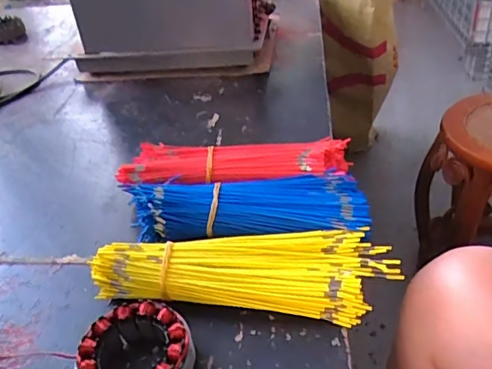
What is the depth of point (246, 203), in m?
0.494
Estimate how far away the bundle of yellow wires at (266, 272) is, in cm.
45.1
